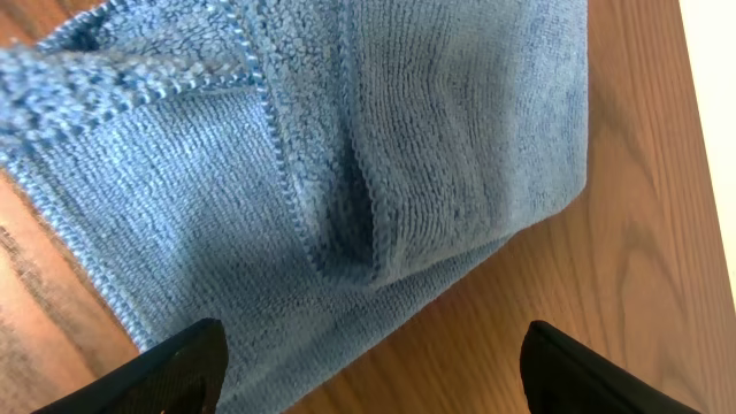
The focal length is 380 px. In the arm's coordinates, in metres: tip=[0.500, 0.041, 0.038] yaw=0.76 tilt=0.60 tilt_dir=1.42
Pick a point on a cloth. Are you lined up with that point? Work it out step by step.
Cloth: at (369, 165)
Where the gripper would land, going straight down: (315, 296)
Error right in the picture ≈ 0.003 m
Error up in the picture ≈ 0.044 m
Picture right, in the arm's axes = (cos(yaw), sin(yaw)) = (cos(0.76), sin(0.76)) = (0.725, 0.689)
Picture up, in the arm's axes = (-sin(yaw), cos(yaw)) = (-0.689, 0.725)
Move = error right · picture right + error up · picture up = 0.003 · (0.725, 0.689) + 0.044 · (-0.689, 0.725) = (-0.028, 0.034) m
Target = tip + move = (0.500, 0.041) + (-0.028, 0.034) = (0.472, 0.075) m
Distance to move = √((-0.028)² + 0.034²) = 0.044 m
Lined up (within 0.02 m)? 0.044 ≥ 0.02, so no
